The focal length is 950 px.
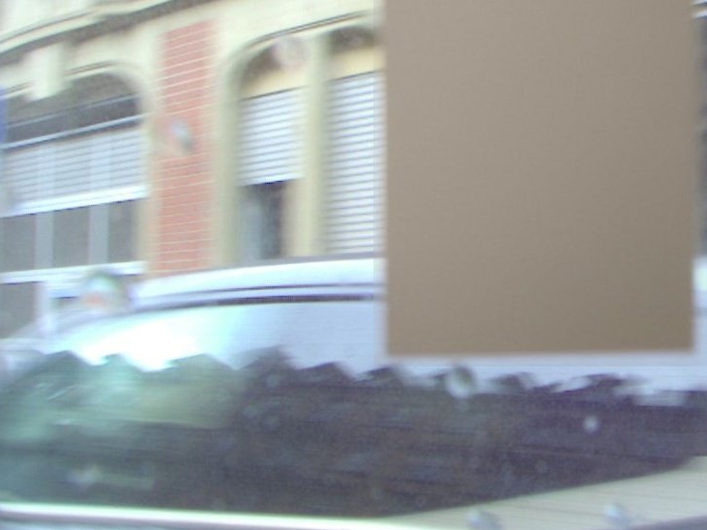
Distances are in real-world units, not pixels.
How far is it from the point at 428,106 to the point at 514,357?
538 centimetres

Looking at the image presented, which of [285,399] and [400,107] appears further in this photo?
[400,107]

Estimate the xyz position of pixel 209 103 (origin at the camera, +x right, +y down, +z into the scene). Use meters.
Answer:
(-1.16, -1.31, 8.64)

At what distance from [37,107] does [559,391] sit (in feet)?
33.3

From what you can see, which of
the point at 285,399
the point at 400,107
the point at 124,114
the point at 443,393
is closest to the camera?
the point at 443,393

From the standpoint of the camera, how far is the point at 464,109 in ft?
21.9

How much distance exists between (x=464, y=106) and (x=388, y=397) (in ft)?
16.8

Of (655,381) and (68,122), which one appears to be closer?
(655,381)

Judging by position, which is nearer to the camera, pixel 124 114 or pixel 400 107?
pixel 400 107

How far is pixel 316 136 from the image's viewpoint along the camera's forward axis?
7695 millimetres

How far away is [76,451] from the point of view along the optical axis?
3.39 m

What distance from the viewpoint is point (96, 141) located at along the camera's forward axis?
1029 cm

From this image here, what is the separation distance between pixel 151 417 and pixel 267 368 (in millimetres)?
1818

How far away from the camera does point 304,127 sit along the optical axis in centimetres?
776

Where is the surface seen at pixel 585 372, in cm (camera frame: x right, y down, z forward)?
(38, 17, 154)

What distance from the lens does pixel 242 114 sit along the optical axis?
853 centimetres

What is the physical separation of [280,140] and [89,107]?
2863mm

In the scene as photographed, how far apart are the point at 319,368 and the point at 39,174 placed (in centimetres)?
963

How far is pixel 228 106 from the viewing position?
27.9 feet

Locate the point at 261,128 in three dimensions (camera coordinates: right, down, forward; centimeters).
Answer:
(-72, -109, 841)

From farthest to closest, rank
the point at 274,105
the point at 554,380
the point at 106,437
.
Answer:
the point at 274,105
the point at 106,437
the point at 554,380

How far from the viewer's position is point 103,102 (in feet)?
33.3

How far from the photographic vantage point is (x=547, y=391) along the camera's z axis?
1.60 m
